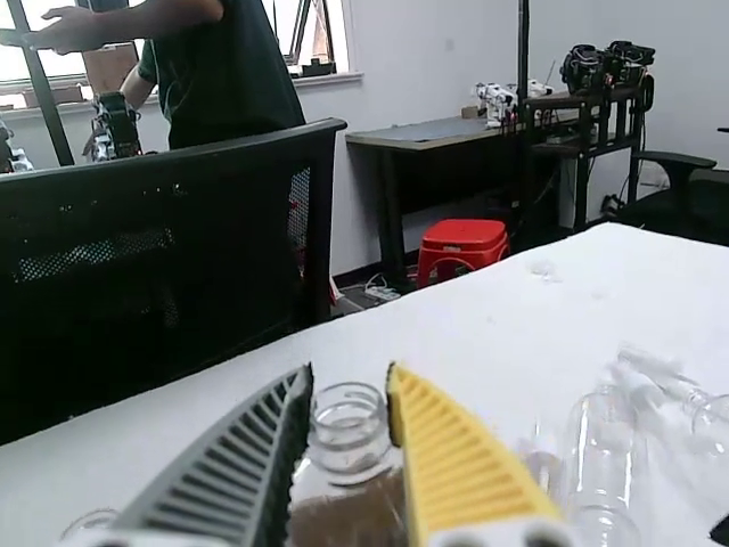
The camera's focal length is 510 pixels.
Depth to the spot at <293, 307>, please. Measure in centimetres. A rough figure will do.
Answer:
69cm
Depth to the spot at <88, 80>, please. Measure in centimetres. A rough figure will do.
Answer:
189cm
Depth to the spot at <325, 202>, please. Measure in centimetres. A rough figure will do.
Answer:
62cm
